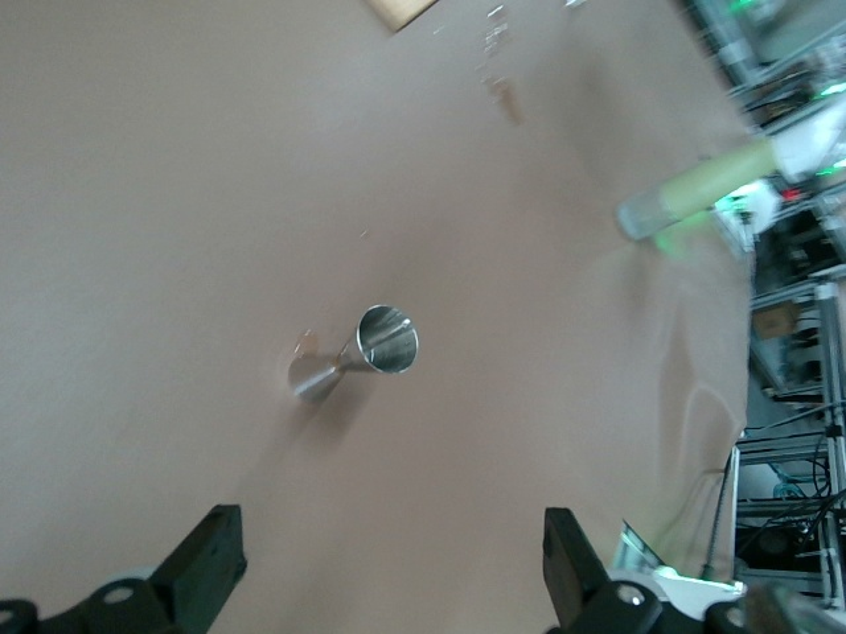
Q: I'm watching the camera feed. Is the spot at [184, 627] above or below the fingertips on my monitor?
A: below
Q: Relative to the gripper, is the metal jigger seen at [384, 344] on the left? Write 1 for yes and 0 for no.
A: 1
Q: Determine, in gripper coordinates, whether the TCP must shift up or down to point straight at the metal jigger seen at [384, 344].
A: up
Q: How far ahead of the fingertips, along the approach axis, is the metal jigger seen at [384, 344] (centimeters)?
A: 19.0 cm
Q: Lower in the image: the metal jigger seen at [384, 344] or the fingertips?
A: the fingertips
